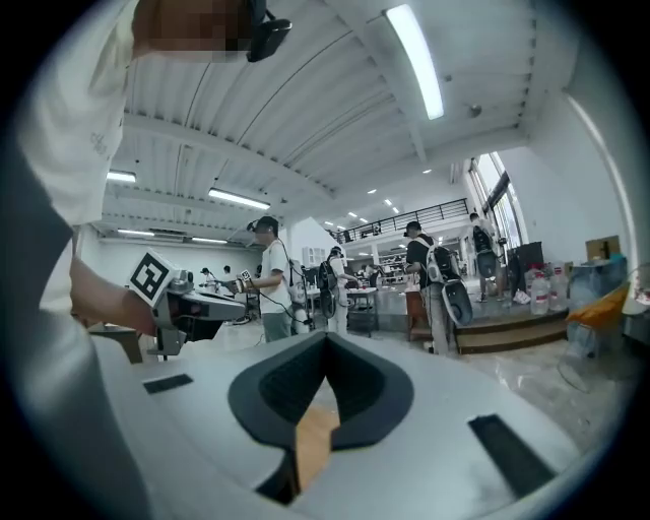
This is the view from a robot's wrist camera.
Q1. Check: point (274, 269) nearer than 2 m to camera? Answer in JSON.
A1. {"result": true}

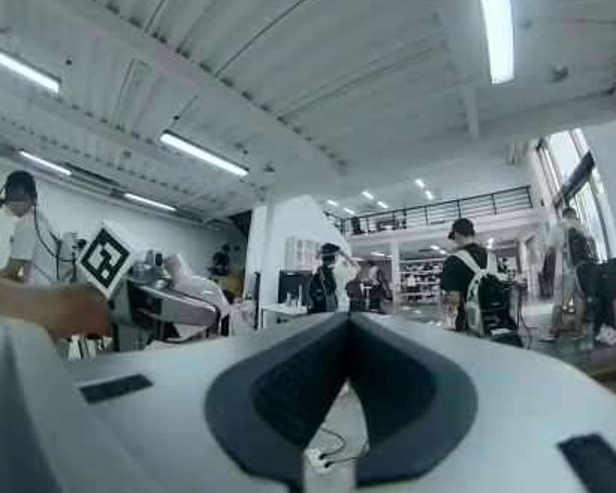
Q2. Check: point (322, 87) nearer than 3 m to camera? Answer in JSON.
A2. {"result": true}

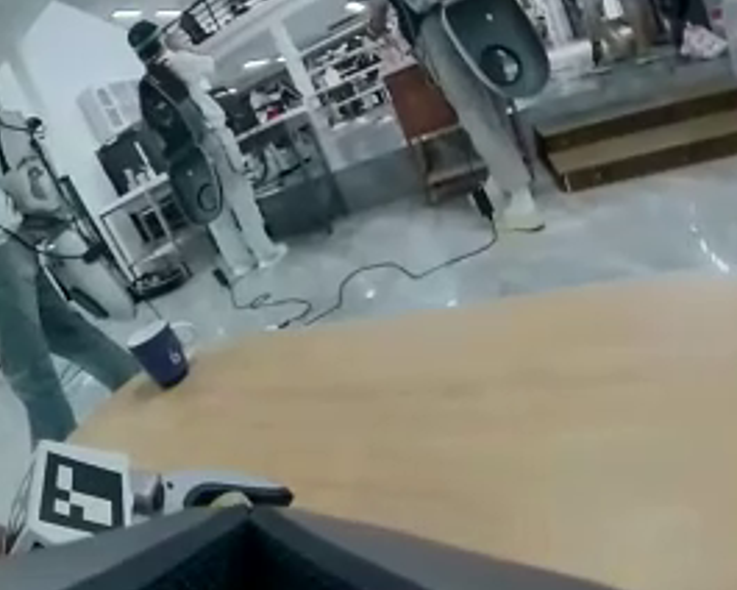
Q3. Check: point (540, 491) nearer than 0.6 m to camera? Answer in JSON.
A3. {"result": true}

